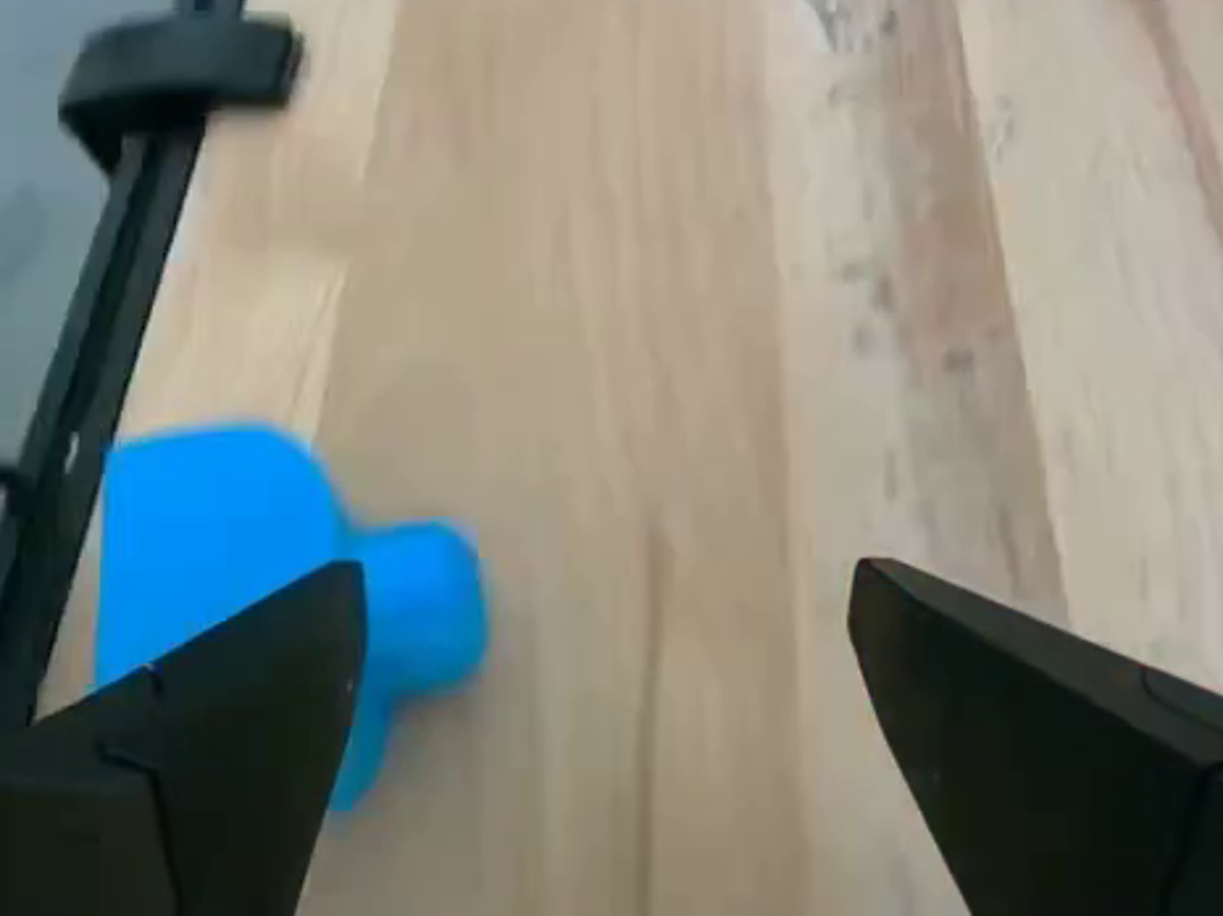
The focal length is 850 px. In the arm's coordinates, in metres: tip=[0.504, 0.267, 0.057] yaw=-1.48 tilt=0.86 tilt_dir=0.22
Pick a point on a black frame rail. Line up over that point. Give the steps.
Black frame rail: at (111, 311)
Where the gripper would land: (621, 674)
Offset right in the picture ≈ -0.111 m
Offset up in the picture ≈ 0.082 m
Picture right, in the arm's axes = (cos(yaw), sin(yaw)) = (cos(-1.48), sin(-1.48)) = (0.091, -0.996)
Picture up, in the arm's axes = (-sin(yaw), cos(yaw)) = (0.996, 0.091)
Move = offset right · picture right + offset up · picture up = -0.111 · (0.091, -0.996) + 0.082 · (0.996, 0.091) = (0.072, 0.118) m
Goal = tip + move = (0.504, 0.267) + (0.072, 0.118) = (0.576, 0.385) m
Distance to move = √(0.072² + 0.118²) = 0.138 m
Lined up before moving (within 0.02 m)? 0.138 ≥ 0.02, so no
